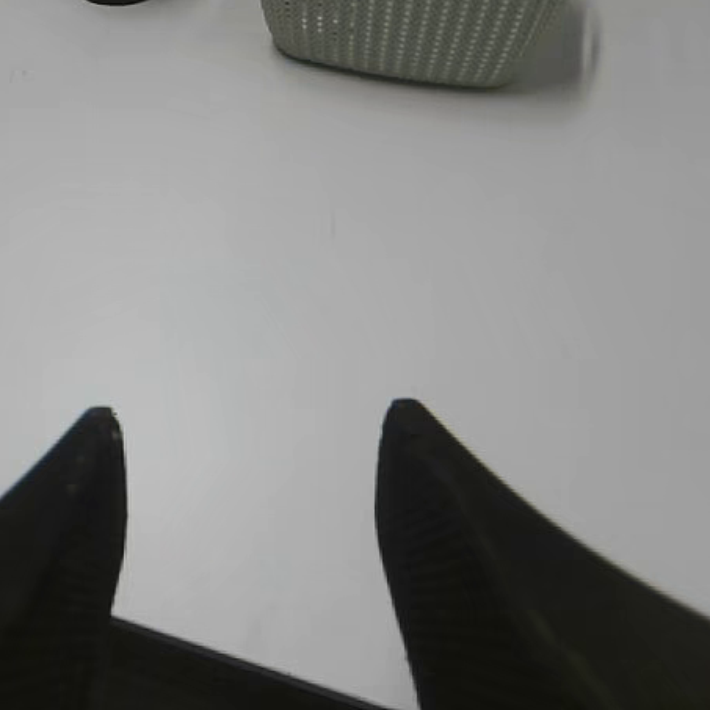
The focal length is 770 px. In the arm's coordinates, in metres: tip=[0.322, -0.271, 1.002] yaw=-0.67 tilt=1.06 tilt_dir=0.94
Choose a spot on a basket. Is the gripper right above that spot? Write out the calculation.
Basket: pixel (417, 18)
Where the gripper would land: (283, 708)
Error right in the picture ≈ 0.095 m
Error up in the picture ≈ 0.363 m
Picture right, in the arm's axes = (cos(yaw), sin(yaw)) = (cos(-0.67), sin(-0.67)) = (0.784, -0.621)
Picture up, in the arm's axes = (-sin(yaw), cos(yaw)) = (0.621, 0.784)
Move = error right × picture right + error up × picture up = 0.095 × (0.784, -0.621) + 0.363 × (0.621, 0.784) = (0.300, 0.226) m
Target = tip + move = (0.322, -0.271) + (0.300, 0.226) = (0.622, -0.045) m
Length of the move = √(0.300² + 0.226²) = 0.376 m
Lined up (within 0.02 m)? 0.376 ≥ 0.02, so no
